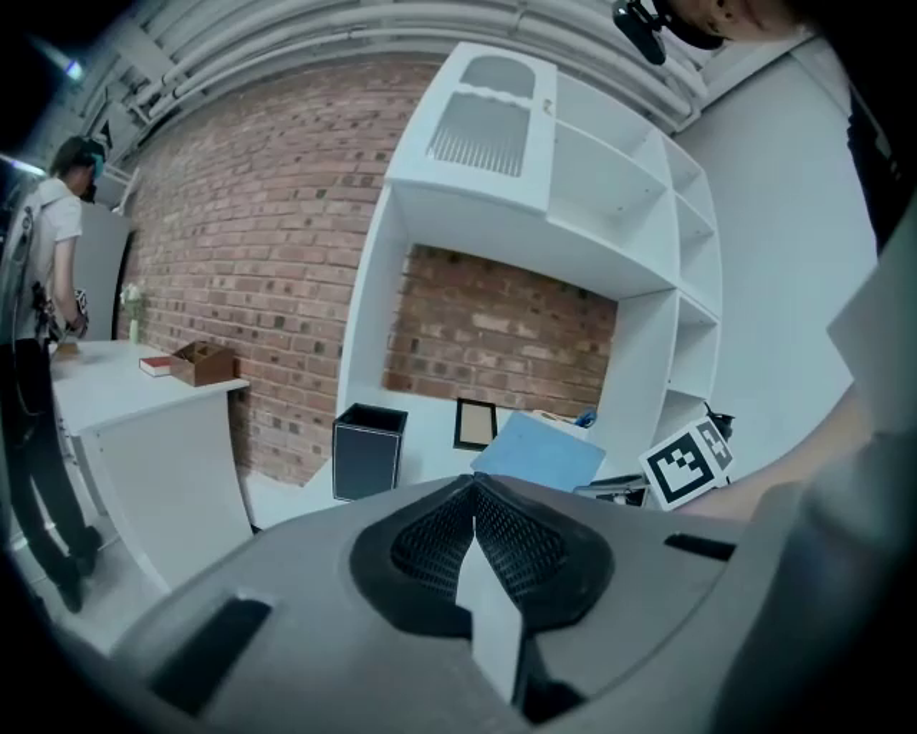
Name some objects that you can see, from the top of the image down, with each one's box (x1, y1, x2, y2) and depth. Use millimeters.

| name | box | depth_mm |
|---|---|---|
| white desk | [248, 389, 622, 529] | 433 |
| black trash bin | [332, 403, 407, 500] | 241 |

